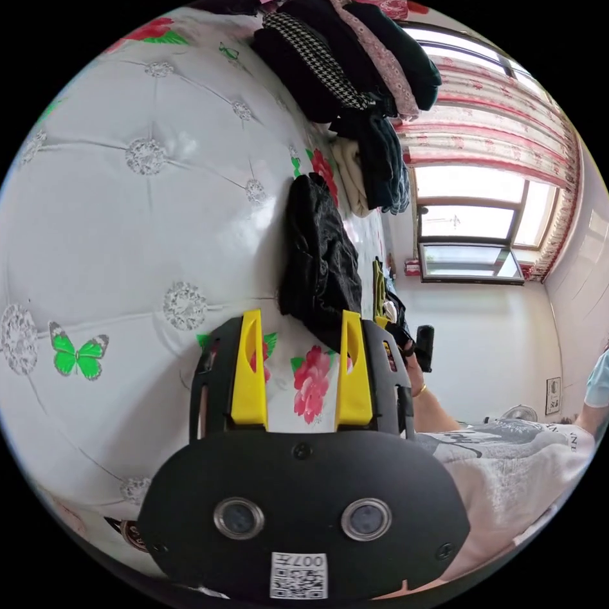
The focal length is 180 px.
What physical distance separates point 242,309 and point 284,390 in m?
0.121

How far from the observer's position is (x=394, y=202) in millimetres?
467

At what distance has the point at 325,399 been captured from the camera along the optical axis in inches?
12.81

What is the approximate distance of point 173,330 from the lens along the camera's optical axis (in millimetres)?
103

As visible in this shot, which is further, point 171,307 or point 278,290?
point 278,290

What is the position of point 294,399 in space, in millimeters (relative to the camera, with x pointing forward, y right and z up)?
(232, -14, -132)

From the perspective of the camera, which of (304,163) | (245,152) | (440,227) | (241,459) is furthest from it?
(440,227)

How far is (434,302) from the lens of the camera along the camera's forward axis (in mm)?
1982

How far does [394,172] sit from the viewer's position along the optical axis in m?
0.378

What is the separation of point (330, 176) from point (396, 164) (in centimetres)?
18.6

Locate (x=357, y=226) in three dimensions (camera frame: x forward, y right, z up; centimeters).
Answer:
(60.9, 19.3, 28.5)

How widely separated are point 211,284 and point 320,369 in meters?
0.241

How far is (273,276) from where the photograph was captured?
202mm

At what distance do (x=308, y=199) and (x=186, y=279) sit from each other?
17.6 centimetres

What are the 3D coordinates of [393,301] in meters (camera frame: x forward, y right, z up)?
(1.041, 0.551, 0.023)

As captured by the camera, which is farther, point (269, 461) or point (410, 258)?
point (410, 258)

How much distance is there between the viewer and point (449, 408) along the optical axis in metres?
1.331

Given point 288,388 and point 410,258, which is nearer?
point 288,388

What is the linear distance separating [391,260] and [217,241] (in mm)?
2502

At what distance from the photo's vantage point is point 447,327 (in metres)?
1.771

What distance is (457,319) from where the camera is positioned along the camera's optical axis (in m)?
1.735

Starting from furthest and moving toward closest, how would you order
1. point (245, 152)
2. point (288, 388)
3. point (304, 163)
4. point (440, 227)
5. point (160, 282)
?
point (440, 227)
point (304, 163)
point (288, 388)
point (245, 152)
point (160, 282)

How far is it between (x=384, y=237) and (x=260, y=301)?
6.542ft
